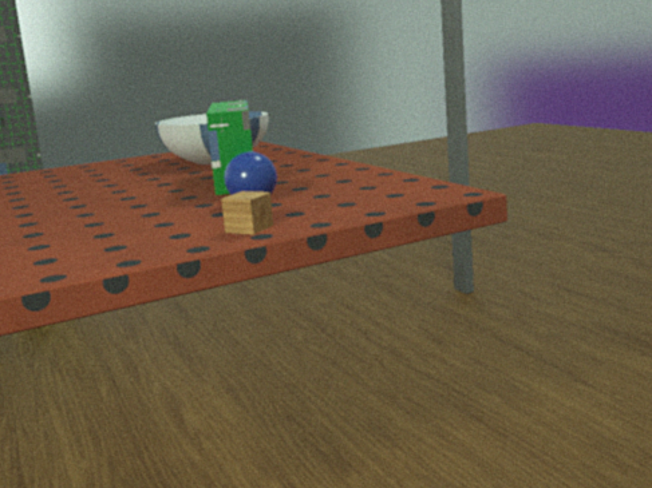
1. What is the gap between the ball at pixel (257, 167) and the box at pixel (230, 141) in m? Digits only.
0.04
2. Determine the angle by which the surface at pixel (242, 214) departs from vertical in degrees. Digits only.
0
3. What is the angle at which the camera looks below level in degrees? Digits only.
15
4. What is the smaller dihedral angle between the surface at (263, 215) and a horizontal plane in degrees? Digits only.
90
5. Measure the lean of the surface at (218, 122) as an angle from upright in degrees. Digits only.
0
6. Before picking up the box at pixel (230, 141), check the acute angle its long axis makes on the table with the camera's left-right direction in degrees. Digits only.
83
